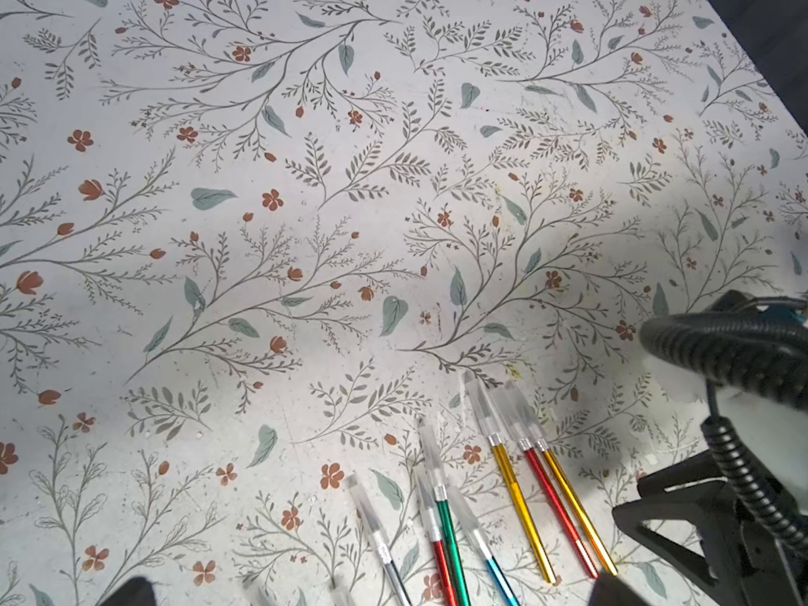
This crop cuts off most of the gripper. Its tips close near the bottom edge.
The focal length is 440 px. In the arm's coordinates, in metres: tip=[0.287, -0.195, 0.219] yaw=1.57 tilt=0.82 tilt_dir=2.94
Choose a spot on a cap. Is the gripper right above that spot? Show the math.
Cap: pixel (352, 482)
Where the gripper would land: (300, 536)
Error right in the image ≈ 0.034 m
Error up in the image ≈ 0.032 m
Image right, in the arm's axes = (cos(yaw), sin(yaw)) = (cos(1.57), sin(1.57)) = (0.001, 1.000)
Image up, in the arm's axes = (-sin(yaw), cos(yaw)) = (-1.000, 0.001)
Move = error right * image right + error up * image up = 0.034 * (0.001, 1.000) + 0.032 * (-1.000, 0.001) = (-0.032, 0.034) m
New position = tip + move = (0.287, -0.195) + (-0.032, 0.034) = (0.255, -0.161) m
Distance to move = sqrt((-0.032)^2 + 0.034^2) = 0.047 m
Lined up (within 0.02 m)? 0.047 >= 0.02, so no
